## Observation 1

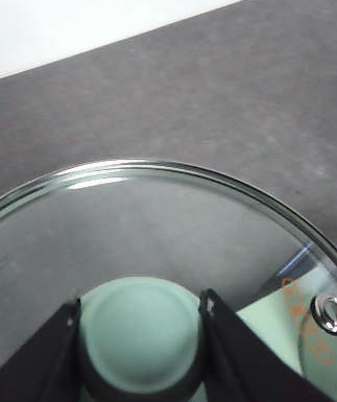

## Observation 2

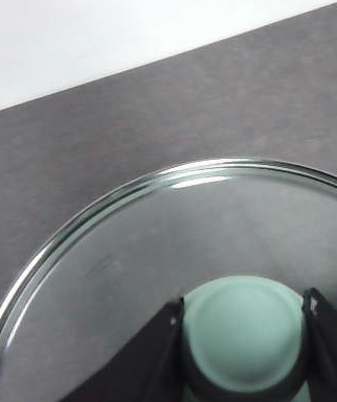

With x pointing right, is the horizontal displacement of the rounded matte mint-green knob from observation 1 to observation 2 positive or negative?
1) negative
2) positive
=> 2)
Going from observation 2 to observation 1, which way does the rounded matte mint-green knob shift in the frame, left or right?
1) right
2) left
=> 2)
